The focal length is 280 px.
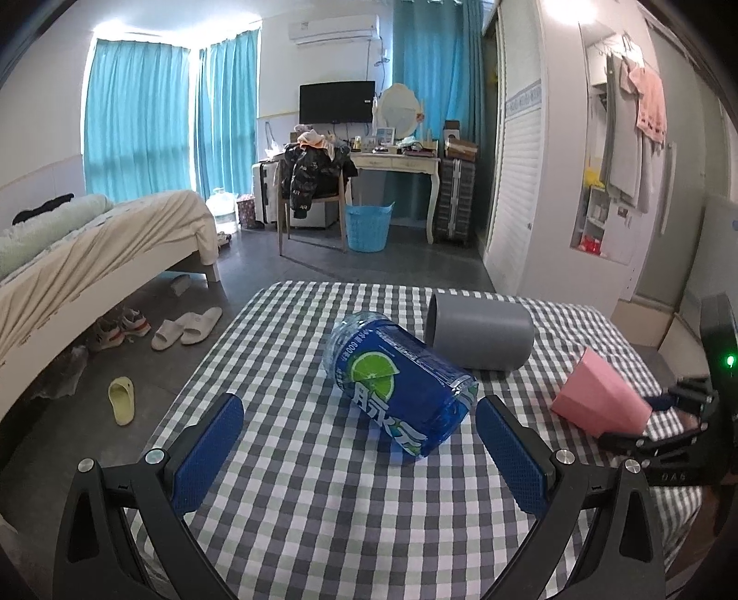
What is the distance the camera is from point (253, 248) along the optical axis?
213.1 centimetres

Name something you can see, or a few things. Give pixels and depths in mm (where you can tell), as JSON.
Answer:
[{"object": "blue labelled plastic bottle", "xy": [401, 383], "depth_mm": 177}, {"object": "grey cup", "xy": [479, 337], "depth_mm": 234}, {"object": "bed", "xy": [92, 249]}]

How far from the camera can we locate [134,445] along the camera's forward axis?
2.087 ft

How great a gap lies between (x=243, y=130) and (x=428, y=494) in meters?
3.542

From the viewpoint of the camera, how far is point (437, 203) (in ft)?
6.840

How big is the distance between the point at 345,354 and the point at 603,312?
148.6cm

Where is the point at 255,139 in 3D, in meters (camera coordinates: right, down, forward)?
(-1.130, -1.936, 2.535)

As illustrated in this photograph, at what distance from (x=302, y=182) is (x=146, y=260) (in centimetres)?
96.5

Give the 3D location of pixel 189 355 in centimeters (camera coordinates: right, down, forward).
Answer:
(-70.6, 16.3, 102.7)

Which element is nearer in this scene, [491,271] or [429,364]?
[429,364]

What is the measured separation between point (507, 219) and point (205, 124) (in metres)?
3.462

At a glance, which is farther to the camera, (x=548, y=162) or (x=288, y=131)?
(x=288, y=131)

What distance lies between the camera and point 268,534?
0.438 feet

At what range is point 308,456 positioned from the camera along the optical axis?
0.189 meters

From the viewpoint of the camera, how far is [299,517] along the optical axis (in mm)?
147

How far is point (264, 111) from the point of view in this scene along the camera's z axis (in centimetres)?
233.3

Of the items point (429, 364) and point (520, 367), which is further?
point (520, 367)

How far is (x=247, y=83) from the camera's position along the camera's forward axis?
2.214 m
